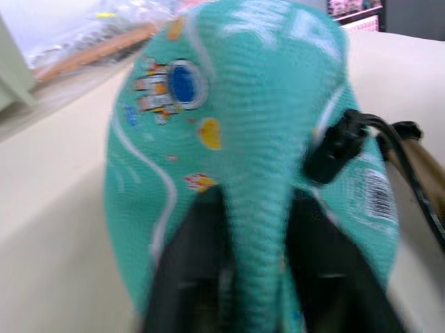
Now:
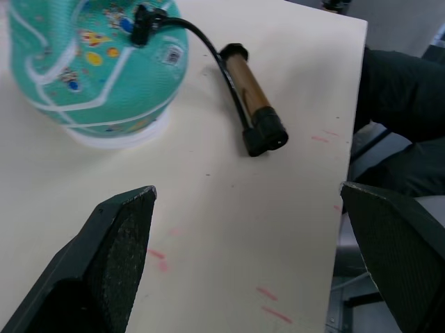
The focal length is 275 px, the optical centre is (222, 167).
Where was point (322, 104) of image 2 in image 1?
out of view
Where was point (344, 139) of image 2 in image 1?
out of view
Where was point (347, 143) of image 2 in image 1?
out of view
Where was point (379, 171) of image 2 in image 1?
out of view
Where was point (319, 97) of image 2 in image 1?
out of view
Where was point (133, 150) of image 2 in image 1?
out of view
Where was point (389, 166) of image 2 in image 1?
out of view
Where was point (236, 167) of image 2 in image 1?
out of view
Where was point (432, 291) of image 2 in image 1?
on the gripper
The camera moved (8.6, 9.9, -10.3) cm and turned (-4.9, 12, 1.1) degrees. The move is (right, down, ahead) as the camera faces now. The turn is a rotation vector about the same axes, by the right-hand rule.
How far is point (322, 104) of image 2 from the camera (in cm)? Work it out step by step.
Same point in image 1: out of view, so can't triangulate
Depth ≈ 35.4 cm
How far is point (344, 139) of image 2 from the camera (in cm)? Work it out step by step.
Same point in image 1: out of view, so can't triangulate
Depth ≈ 31.0 cm
